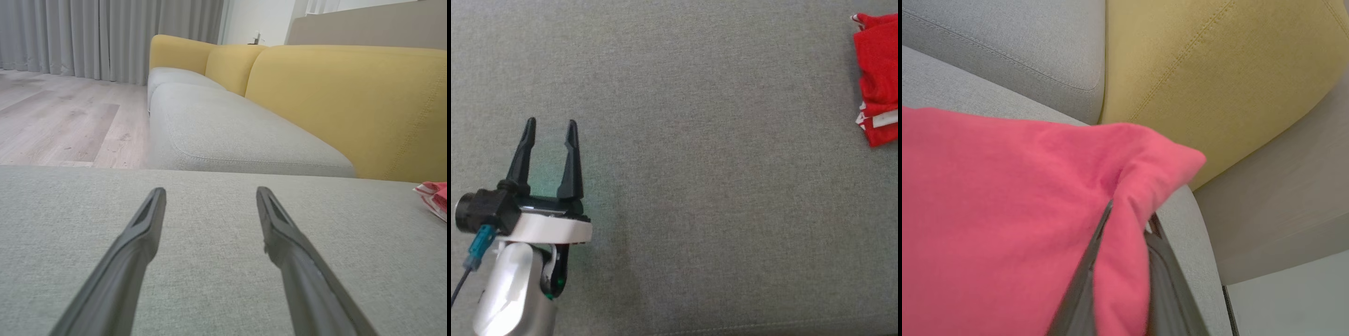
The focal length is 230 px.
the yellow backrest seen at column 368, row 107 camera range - 708 millimeters.
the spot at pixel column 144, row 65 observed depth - 3141 millimeters.
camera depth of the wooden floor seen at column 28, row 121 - 1305 millimeters.
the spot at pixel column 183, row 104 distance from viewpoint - 838 millimeters.
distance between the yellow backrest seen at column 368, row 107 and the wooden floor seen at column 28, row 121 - 1729 millimeters.
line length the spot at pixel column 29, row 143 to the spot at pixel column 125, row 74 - 2385 millimeters.
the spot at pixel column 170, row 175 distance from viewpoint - 326 millimeters.
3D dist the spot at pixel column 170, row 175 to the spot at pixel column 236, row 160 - 234 millimeters.
